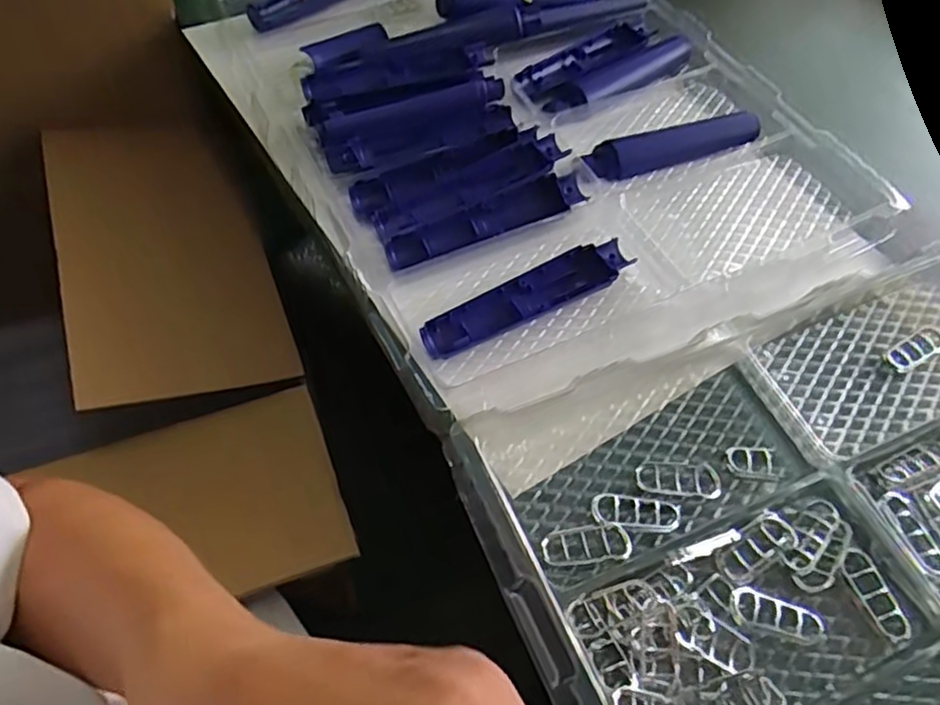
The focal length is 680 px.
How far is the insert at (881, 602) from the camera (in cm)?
39.7
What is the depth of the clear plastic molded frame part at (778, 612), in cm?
38.6
